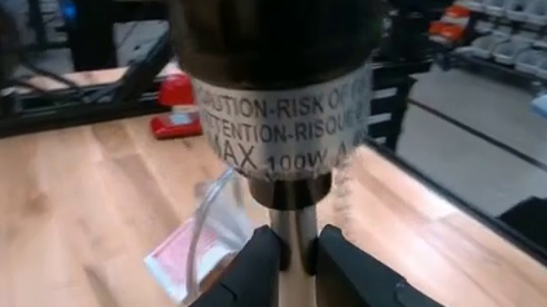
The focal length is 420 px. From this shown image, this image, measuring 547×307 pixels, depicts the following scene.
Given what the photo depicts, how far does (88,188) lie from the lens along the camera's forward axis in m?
0.316

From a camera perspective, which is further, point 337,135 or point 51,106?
point 51,106

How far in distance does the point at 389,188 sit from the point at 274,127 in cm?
29.0

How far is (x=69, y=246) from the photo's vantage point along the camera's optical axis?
266mm

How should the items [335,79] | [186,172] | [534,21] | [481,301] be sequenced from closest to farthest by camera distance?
[335,79] → [481,301] → [186,172] → [534,21]

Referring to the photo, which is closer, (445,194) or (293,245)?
(293,245)

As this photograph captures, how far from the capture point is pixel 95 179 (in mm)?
326

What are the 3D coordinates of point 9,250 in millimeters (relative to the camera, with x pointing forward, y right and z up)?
(259, -168, -62)

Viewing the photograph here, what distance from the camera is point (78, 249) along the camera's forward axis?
26.5cm

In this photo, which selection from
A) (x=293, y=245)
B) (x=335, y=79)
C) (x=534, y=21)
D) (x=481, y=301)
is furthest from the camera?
(x=534, y=21)

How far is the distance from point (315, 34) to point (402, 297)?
0.146 ft

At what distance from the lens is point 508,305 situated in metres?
0.258

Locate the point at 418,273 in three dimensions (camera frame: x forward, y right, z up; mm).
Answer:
(272, 95, -79)

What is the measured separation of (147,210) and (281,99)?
0.252m

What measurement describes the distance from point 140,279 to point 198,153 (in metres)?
0.142

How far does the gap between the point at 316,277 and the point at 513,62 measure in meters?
2.958

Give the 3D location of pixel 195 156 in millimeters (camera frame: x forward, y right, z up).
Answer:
(363, -68, -3)

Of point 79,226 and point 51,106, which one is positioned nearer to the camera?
point 79,226

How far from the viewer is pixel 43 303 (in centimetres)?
22.9

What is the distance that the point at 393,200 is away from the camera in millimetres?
335

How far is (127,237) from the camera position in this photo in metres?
0.277

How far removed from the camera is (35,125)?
376 mm
